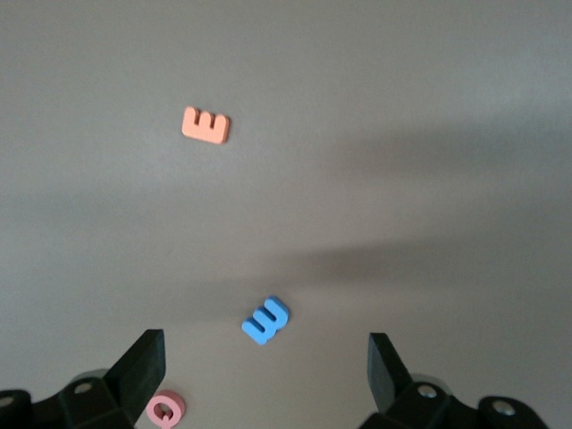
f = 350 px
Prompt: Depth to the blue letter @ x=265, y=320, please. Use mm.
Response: 275

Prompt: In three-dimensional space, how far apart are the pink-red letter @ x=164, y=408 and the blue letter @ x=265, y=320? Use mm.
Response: 138

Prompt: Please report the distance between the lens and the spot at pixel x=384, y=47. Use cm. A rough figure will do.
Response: 23

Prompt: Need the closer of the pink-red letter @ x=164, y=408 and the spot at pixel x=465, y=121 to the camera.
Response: spot at pixel x=465, y=121

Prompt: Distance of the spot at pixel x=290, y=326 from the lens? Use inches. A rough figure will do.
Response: 11

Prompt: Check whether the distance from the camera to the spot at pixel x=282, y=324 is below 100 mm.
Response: No.

